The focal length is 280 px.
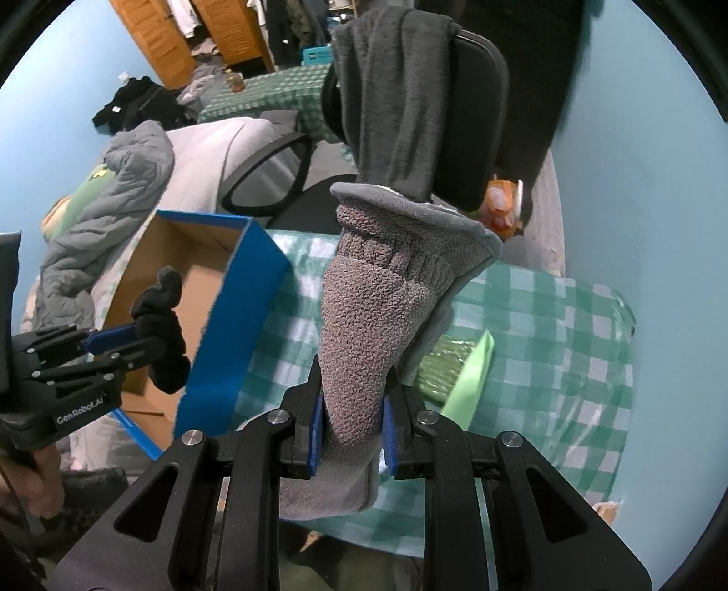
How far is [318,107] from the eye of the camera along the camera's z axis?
50.88 inches

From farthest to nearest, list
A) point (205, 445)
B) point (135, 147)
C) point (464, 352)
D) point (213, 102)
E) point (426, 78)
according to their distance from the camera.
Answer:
point (213, 102) > point (135, 147) > point (426, 78) > point (464, 352) > point (205, 445)

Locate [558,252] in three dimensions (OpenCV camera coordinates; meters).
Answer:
(0.563, -0.117, 0.611)

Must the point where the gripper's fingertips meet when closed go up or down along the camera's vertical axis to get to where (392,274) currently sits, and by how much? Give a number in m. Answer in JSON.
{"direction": "up", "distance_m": 0.044}

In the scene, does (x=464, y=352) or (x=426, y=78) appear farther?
(x=426, y=78)

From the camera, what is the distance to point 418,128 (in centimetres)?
47.1

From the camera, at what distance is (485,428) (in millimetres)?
274

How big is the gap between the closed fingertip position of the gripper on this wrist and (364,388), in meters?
0.033

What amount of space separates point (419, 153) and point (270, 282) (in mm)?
395

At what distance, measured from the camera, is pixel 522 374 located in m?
0.285

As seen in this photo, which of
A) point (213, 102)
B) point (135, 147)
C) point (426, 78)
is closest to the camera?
point (426, 78)

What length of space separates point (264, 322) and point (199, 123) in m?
1.906

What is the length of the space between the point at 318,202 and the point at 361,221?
677mm

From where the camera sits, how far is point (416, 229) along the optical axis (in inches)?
3.73

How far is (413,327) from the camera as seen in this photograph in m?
0.102

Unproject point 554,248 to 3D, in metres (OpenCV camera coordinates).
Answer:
(0.544, -0.125, 0.607)

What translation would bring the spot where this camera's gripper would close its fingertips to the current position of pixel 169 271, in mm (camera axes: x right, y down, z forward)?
(-141, -55, 54)

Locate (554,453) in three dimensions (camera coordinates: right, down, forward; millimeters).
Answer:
(248, 194, 236)

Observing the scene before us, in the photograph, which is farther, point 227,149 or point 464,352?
point 227,149

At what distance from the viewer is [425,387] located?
0.290 meters

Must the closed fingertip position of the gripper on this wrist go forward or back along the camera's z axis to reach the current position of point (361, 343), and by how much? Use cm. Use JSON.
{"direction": "back", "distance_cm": 3.3}

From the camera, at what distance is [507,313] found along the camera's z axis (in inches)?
12.44

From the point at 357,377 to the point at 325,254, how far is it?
0.315 meters

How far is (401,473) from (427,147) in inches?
22.00

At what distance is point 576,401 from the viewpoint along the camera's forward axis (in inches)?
9.94

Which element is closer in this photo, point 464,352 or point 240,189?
point 464,352

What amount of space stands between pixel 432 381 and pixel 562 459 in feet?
0.695
